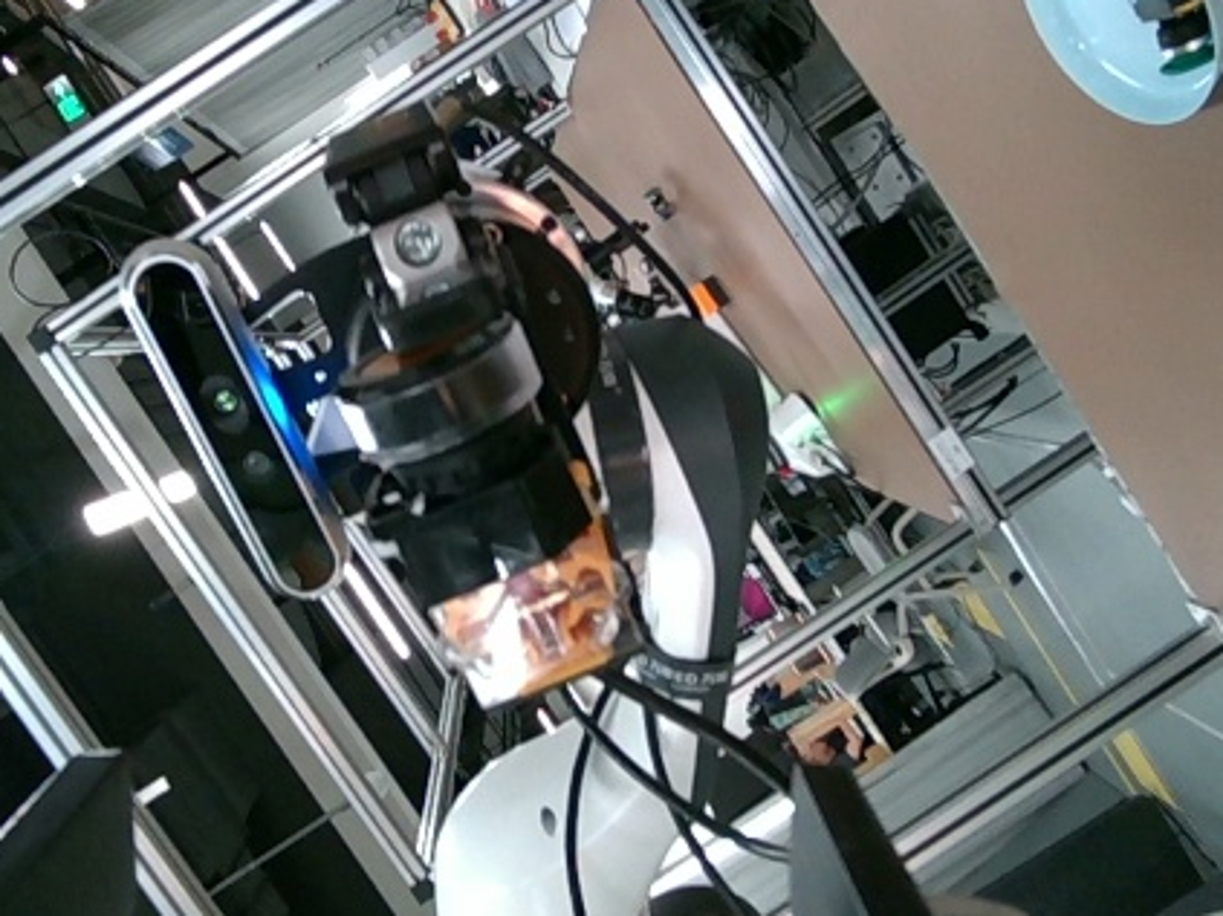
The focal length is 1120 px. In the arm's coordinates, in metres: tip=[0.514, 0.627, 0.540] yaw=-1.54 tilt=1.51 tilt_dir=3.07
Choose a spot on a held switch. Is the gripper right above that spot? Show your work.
Held switch: pixel (542, 628)
Where the gripper would land: right of the image
Offset right in the image: about -0.002 m
Offset up in the image: about -0.061 m
Image right, in the arm's axes = (cos(yaw), sin(yaw)) = (cos(-1.54), sin(-1.54)) = (0.031, -1.000)
Image up, in the arm's axes = (-sin(yaw), cos(yaw)) = (1.000, 0.031)
Move = offset right * image right + offset up * image up = -0.002 * (0.031, -1.000) + (-0.061) * (1.000, 0.031) = (-0.061, 0.000) m
New position = tip + move = (0.514, 0.627) + (-0.061, 0.000) = (0.453, 0.627) m
Distance to move = sqrt((-0.061)^2 + 0.000^2) = 0.061 m
Lined up (within 0.02 m)? 0.061 >= 0.02, so no
